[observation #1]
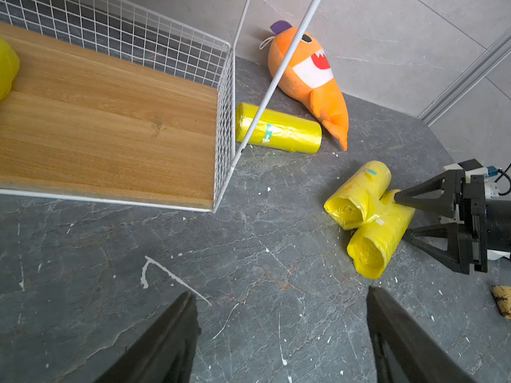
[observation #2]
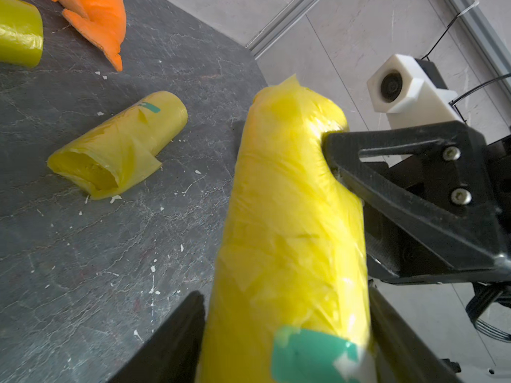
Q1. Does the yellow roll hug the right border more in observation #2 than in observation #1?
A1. No.

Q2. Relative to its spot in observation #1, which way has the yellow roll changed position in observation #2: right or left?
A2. Left.

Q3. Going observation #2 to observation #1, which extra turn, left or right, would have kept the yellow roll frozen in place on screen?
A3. Right.

